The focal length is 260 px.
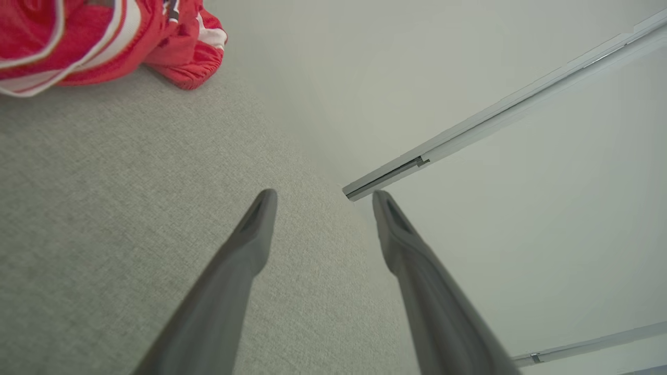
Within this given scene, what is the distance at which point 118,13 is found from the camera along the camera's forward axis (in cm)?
15.3

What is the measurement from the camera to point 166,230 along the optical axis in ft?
0.560

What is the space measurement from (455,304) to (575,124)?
82.7 centimetres

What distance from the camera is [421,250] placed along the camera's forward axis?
0.076 metres

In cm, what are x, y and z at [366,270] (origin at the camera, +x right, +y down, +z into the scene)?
(4.9, 13.0, 37.0)

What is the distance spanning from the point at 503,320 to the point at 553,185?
599 millimetres

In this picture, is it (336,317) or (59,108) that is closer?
(59,108)

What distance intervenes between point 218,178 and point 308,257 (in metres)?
0.123

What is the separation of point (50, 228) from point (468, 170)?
797mm

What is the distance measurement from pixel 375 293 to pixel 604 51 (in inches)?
28.98

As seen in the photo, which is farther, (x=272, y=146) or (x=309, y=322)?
(x=272, y=146)

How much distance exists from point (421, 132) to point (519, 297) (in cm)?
74.4

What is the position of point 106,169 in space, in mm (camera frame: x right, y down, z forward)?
(-143, -7, 158)

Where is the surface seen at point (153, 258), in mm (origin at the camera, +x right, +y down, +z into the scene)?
(-111, 48, 157)

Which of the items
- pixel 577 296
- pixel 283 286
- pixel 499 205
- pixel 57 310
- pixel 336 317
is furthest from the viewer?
pixel 577 296

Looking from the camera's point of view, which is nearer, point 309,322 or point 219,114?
point 309,322

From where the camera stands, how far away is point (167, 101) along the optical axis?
22.3cm

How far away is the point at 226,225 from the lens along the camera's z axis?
0.691 ft

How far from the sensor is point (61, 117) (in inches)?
5.88

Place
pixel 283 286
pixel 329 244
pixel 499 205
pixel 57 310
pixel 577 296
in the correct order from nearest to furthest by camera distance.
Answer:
1. pixel 57 310
2. pixel 283 286
3. pixel 329 244
4. pixel 499 205
5. pixel 577 296

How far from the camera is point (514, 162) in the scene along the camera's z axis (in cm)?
69.0

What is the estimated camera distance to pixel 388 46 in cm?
59.7

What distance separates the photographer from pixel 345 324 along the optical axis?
0.270 m
